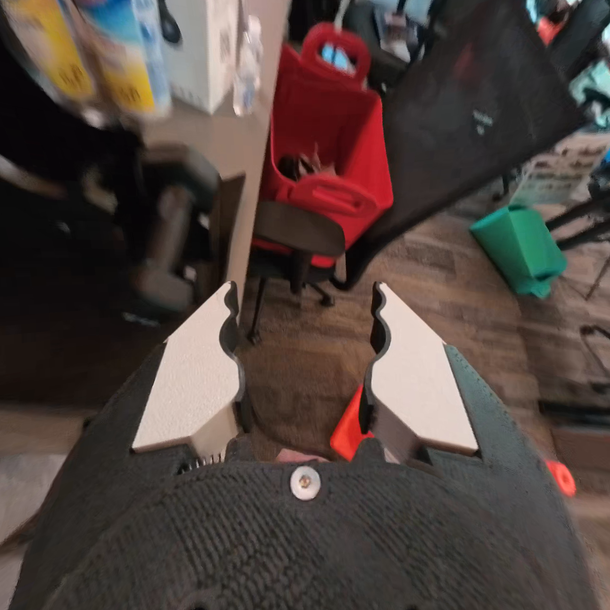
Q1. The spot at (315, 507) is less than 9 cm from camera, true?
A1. Yes

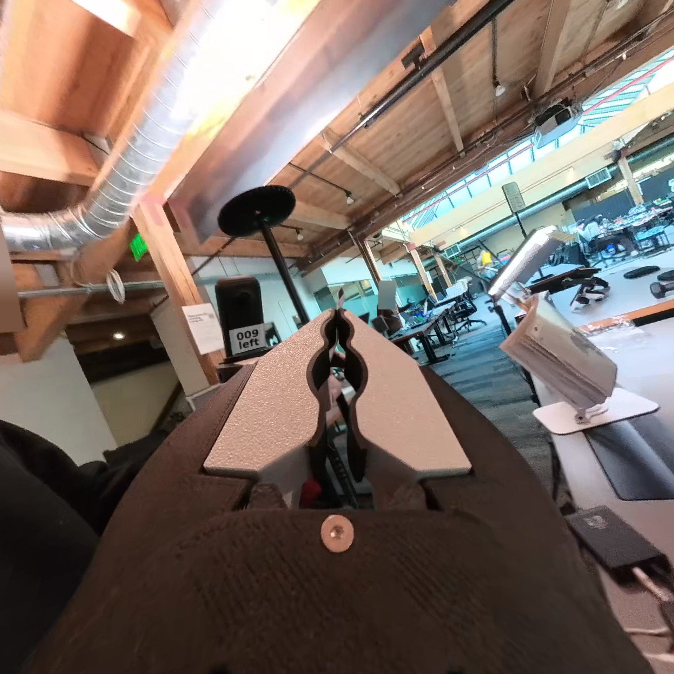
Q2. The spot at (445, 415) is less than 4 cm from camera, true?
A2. No

